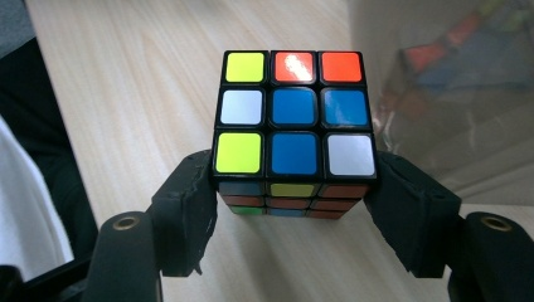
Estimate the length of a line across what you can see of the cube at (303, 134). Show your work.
Physical span ≈ 4.9 cm
Opposite edges: (214, 134), (372, 134)
Span in pixels = 372 − 214 = 158 px
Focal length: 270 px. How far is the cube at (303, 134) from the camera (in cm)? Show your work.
Distance from the camera = focal length × physical span / span in pixels = 270 × 4.9 / 158 = 8.4 cm
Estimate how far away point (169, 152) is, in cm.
15.7
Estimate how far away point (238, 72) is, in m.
0.094
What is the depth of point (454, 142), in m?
0.151
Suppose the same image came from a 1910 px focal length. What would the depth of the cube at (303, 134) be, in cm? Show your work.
Distance from the camera = focal length × physical span / span in pixels = 1910 × 4.9 / 158 = 59.2 cm
